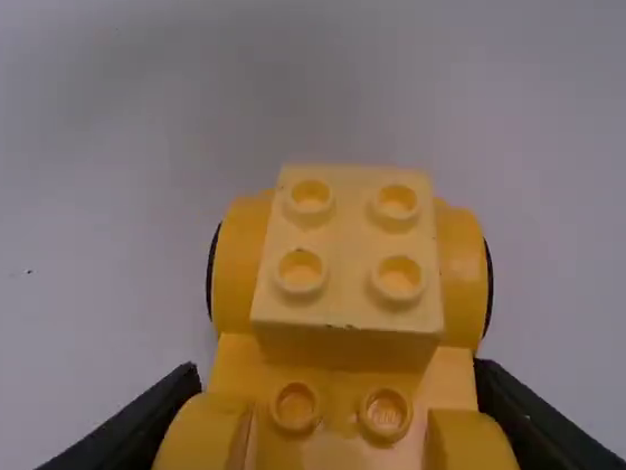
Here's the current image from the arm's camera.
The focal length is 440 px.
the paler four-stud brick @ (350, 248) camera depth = 3.1 inches
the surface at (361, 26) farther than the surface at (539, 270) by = 2.8 inches
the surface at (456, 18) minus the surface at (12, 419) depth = 4.1 inches
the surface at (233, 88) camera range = 6.5 inches
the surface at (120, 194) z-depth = 5.3 inches
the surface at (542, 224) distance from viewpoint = 5.3 inches
